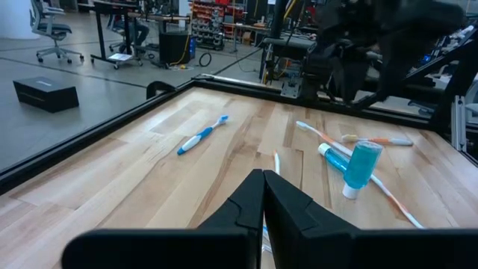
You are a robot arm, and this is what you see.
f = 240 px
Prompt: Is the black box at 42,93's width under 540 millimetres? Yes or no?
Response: Yes

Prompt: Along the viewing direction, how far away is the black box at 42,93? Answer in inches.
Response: 72.8

